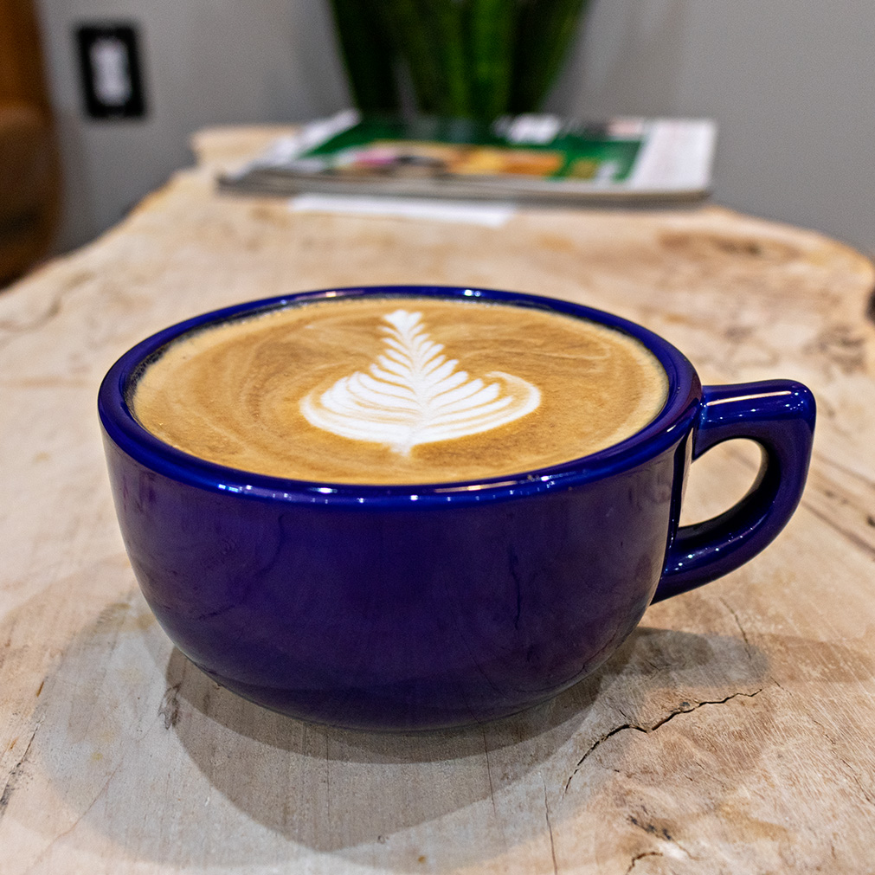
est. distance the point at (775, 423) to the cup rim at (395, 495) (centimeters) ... 8.8
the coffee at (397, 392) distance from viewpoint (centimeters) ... 30.6
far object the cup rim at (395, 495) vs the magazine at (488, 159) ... magazine
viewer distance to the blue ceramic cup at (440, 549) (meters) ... 0.250
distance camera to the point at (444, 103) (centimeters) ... 102.8
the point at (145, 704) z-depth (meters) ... 0.300
